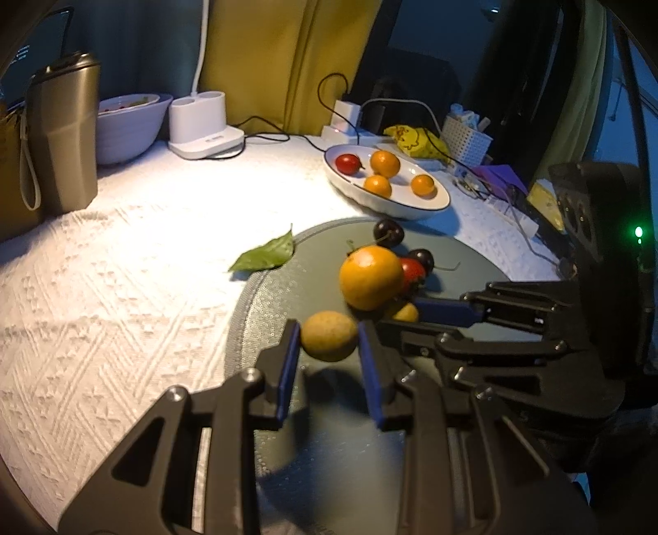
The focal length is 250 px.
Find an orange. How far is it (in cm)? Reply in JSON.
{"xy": [371, 277], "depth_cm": 14.6}
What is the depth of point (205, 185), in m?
0.241
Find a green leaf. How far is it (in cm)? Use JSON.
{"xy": [277, 251], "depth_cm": 19.1}
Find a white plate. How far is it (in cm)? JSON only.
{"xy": [403, 205], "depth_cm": 24.6}
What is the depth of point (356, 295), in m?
0.151
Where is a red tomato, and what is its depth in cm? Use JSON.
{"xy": [348, 164], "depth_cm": 30.9}
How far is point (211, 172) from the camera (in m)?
0.265
